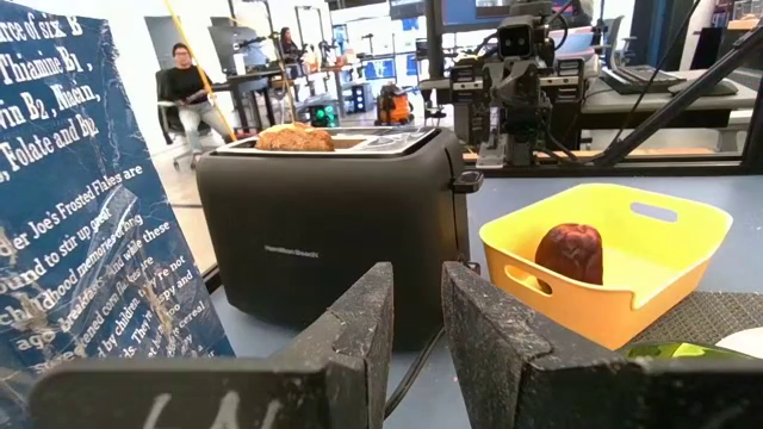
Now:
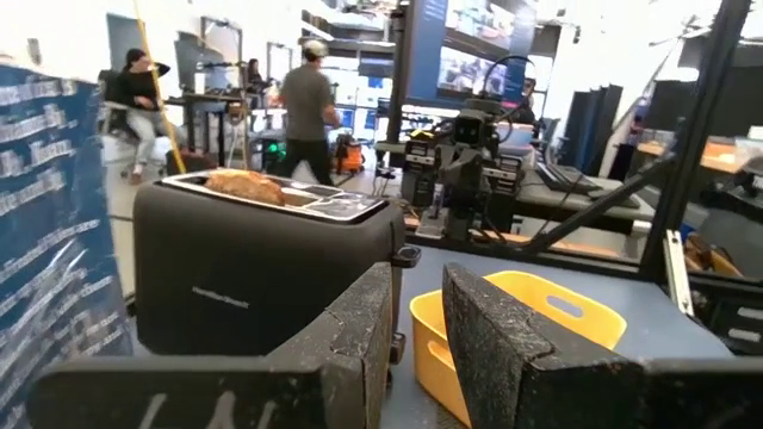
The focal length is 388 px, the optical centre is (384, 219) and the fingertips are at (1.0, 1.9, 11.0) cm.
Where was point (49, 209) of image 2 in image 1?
[89, 155]
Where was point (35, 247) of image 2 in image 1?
[85, 192]
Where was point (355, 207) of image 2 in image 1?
[406, 139]
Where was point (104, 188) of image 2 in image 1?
[139, 135]
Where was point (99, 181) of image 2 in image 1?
[133, 127]
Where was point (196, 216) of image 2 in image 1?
[252, 176]
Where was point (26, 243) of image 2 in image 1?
[74, 188]
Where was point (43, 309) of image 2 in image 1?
[108, 252]
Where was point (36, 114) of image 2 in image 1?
[50, 56]
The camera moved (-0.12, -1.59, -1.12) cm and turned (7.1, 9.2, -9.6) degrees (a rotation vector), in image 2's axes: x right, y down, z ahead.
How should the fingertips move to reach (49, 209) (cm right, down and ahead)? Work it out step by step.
Match in image 1: (89, 155)
Lens distortion: small
Corrected for the turn = (89, 155) rotated by (-7.1, -9.2, 9.6) degrees = (-1, 138)
Shift in y = 138 − 209 = -71 px
Pixels from centre = 138 − 219 = -81 px
Depth = (focal length × move down − pixels from centre × move ahead) / shift = (388 × (-1.59) − (-81) × (-1.12)) / (-71) = (-616.92 − 90.72) / (-71) = -707.64 / (-71) = 10.0 cm
Right of the camera = (x − centre x) × depth / focal length = (49 − 384) × 10.0 / 388 = -8.6 cm
Down from the camera = (y − centre y) × depth / focal length = (209 − 219) × 10.0 / 388 = -0.3 cm
Offset = (right, down, depth) − fingertips = (-8.6, -0.3, 10.0) − (1.0, 1.9, 11.0) = (-9.6, -2.2, -1.0) cm
Between the fingers? no
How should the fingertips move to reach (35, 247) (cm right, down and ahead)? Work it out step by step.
Match in image 1: (85, 192)
Lens distortion: small
Corrected for the turn = (85, 192) rotated by (-7.1, -9.2, 9.6) degrees = (-19, 177)
Shift in y = 177 − 247 = -70 px
Pixels from centre = 177 − 219 = -42 px
Depth = (focal length × move down − pixels from centre × move ahead) / shift = (388 × (-1.59) − (-42) × (-1.12)) / (-70) = (-616.92 − 47.04) / (-70) = -663.96 / (-70) = 9.5 cm
Right of the camera ≈ -8.7 cm
Down from the camera ≈ 0.7 cm
Offset = (right, down, depth) − fingertips = (-8.7, 0.7, 9.5) − (1.0, 1.9, 11.0) = (-9.7, -1.2, -1.5) cm
Between the fingers? no
